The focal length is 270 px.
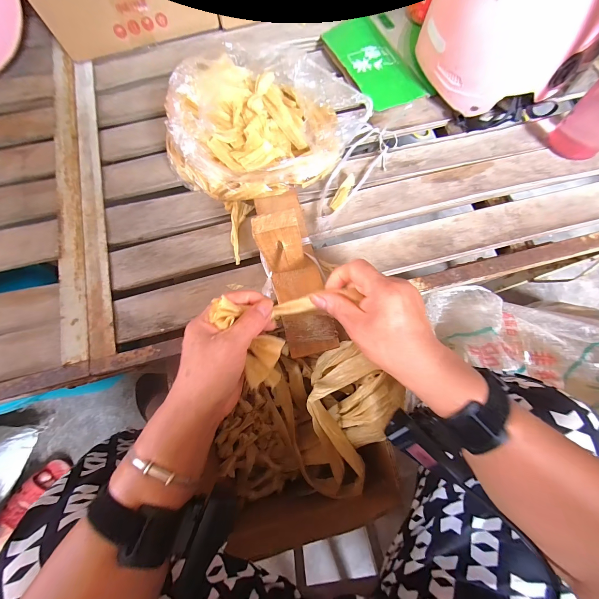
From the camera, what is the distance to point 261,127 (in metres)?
0.349

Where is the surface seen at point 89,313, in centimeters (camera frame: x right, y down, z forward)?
(-27.8, 1.8, 36.0)

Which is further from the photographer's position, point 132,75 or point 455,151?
point 132,75

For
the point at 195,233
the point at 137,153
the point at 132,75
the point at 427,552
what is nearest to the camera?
the point at 427,552

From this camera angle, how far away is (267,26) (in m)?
0.484

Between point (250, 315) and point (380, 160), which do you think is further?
point (380, 160)

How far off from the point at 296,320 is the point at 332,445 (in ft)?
0.864

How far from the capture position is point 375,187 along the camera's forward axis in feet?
1.296

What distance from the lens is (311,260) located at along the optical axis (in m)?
0.338

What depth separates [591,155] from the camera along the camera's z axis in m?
0.395

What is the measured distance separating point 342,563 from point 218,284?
0.669m

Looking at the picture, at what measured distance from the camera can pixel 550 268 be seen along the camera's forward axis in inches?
22.78

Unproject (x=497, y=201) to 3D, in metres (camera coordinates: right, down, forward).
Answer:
(0.291, -0.145, 0.400)

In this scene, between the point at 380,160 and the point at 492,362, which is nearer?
the point at 380,160

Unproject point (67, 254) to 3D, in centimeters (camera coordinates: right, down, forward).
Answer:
(-32.8, -6.4, 38.3)

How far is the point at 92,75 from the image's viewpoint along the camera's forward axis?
0.485m

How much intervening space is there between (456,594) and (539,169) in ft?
1.775

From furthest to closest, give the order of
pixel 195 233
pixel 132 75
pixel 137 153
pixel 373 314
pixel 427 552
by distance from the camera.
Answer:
pixel 132 75, pixel 137 153, pixel 195 233, pixel 427 552, pixel 373 314

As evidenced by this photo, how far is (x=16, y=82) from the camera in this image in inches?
19.01

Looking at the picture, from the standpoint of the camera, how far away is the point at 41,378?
0.337m

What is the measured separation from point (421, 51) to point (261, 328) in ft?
1.626

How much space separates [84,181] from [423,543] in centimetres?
66.1

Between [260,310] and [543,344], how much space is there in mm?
636
